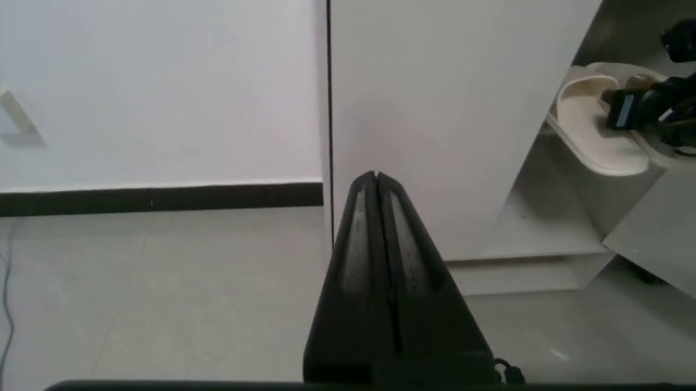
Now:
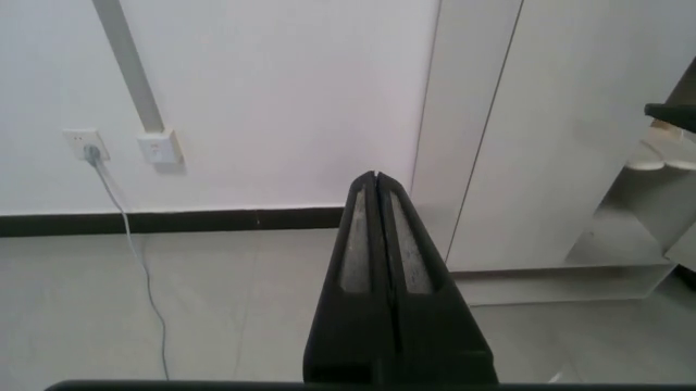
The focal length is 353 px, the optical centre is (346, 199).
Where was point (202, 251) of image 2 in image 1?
[80, 237]
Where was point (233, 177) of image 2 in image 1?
[102, 151]
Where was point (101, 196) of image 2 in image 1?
out of view
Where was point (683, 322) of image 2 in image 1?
[627, 318]
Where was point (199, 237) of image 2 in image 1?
[80, 221]
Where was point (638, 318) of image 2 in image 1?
[577, 315]
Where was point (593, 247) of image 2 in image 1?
[522, 233]
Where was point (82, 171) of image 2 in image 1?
out of view
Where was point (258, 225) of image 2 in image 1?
[146, 207]
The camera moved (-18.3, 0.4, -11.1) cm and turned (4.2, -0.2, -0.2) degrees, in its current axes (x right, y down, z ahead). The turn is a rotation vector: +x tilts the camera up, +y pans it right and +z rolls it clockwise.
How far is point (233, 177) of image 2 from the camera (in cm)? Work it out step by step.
Match in image 1: (102, 151)
Lens distortion: small
Without the rotation = (102, 151) rotated by (-4.2, 0.2, 0.2) degrees = (106, 176)
Shift in x = 106 − 233 = -127 px
Pixels from centre = 106 − 346 = -240 px
Depth = (focal length × move right − pixels from centre × move ahead) ÷ shift = (353 × (-18.3) − (-240) × (-11.1)) ÷ (-127) = (-6459.9 − 2664) ÷ (-127) = -9123.9 ÷ (-127) = 71.8 cm
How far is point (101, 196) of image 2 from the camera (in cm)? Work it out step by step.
Match in image 1: out of view, so can't triangulate
Depth by eye ≈ 70.8 cm
